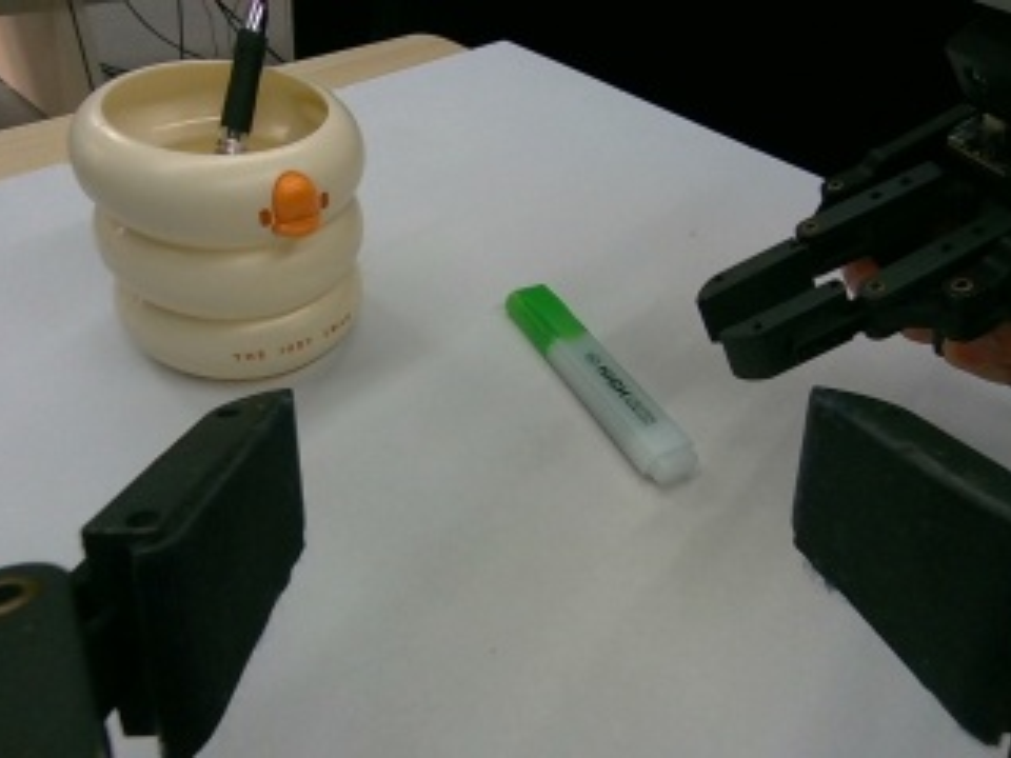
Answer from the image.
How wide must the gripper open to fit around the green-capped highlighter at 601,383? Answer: 2.4 cm
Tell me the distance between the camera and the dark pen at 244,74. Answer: 24.8 cm
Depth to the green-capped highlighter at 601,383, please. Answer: 29.6 cm
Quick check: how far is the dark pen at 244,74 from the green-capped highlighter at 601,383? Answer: 18.4 cm
